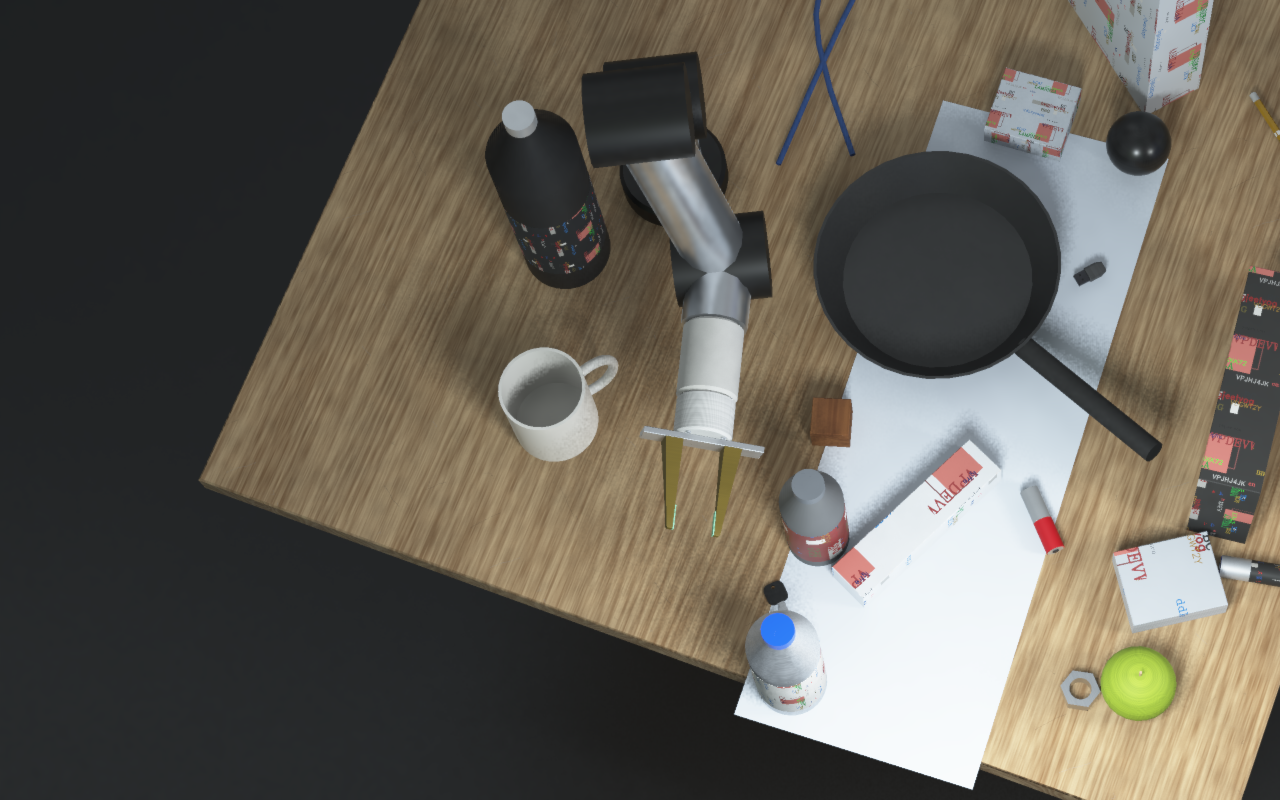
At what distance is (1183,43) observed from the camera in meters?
2.61

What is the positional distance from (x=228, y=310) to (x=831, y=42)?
1252 mm

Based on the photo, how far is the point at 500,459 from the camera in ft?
8.79

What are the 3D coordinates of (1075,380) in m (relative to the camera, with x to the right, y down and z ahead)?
(0.412, -0.018, 2.578)

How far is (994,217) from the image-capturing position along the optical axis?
106.28 inches

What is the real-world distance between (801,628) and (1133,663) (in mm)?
311

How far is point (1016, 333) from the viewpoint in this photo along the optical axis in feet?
8.68

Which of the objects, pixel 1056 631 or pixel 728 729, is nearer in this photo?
pixel 1056 631

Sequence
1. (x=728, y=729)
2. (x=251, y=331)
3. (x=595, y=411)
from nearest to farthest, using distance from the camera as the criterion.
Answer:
1. (x=595, y=411)
2. (x=728, y=729)
3. (x=251, y=331)

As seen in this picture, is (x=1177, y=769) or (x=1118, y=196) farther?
(x=1118, y=196)

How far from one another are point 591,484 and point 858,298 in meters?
0.32

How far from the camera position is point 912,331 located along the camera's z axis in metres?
2.67

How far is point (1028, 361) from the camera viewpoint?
260.6 centimetres

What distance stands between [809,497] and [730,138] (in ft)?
1.55

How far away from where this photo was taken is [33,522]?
3676mm

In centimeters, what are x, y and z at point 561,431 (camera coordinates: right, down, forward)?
(-7.5, 3.0, 259.9)

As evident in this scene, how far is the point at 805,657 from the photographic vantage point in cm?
242.7

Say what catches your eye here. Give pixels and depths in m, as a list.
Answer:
- mug (552, 401): 2.690 m
